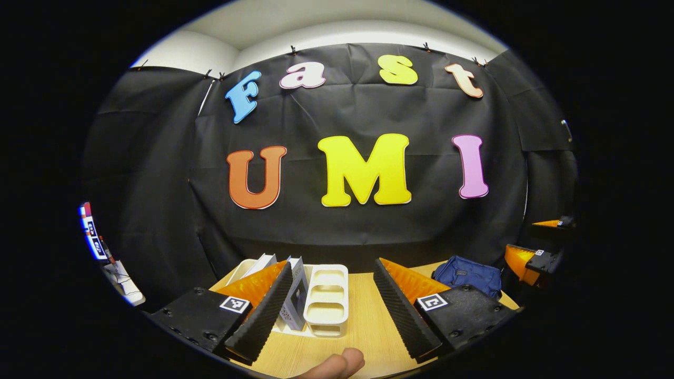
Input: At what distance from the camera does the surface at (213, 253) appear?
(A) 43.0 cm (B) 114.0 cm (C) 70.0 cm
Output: (C)
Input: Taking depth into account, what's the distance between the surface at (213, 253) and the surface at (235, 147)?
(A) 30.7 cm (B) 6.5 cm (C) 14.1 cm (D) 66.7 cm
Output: (D)
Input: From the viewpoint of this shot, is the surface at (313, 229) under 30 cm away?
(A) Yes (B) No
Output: (B)
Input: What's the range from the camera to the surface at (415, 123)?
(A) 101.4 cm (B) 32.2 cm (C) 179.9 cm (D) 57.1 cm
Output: (D)
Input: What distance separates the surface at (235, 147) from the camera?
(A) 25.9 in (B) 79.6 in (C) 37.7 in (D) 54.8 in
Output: (A)
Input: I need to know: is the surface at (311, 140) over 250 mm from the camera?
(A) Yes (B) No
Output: (A)
